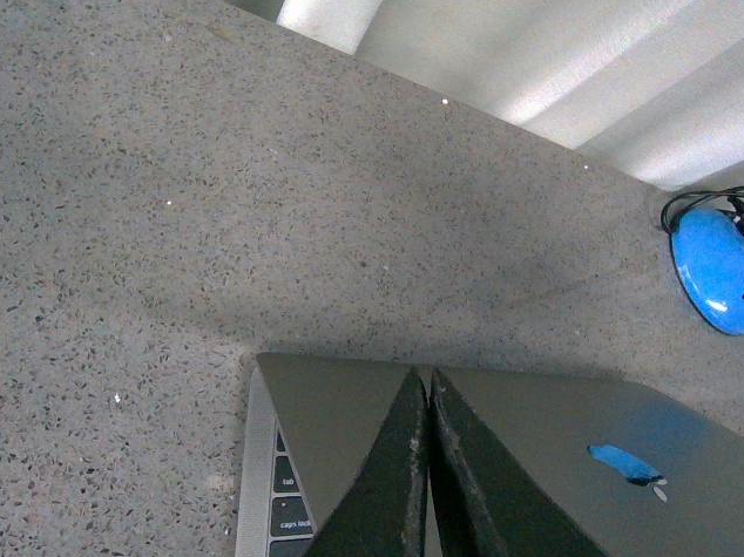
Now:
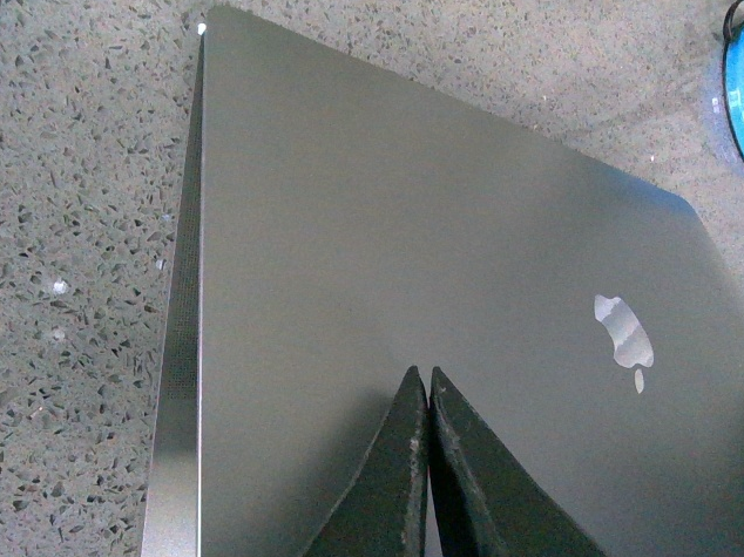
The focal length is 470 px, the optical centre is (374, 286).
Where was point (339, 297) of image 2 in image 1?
out of view
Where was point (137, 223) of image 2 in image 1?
[215, 504]
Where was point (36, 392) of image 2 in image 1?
out of view
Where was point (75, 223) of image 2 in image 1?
[179, 513]
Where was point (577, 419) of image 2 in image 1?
out of view
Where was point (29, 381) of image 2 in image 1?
out of view
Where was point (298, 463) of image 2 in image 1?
out of view
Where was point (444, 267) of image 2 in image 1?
hidden
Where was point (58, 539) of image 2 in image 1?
out of view
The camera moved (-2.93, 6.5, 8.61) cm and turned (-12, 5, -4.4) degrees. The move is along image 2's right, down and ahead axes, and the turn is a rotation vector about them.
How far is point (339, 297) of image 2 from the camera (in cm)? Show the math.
In image 1: out of view, so can't triangulate
Estimated depth ≈ 10.6 cm
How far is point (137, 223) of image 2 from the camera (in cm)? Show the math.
In image 1: (215, 504)
Lens distortion: small
Corrected for the turn = (215, 504) rotated by (12, -5, 4.4) degrees = (168, 385)
Parallax in y = 385 - 223 = 162 px
Pixels from centre = 385 - 286 = 99 px
Depth = (focal length · move down - pixels from centre · move ahead) / parallax = (470 · 6.5 - 99 · 8.61) / 162 = (3055 - 852.39) / 162 = 2202.61 / 162 = 13.6 cm
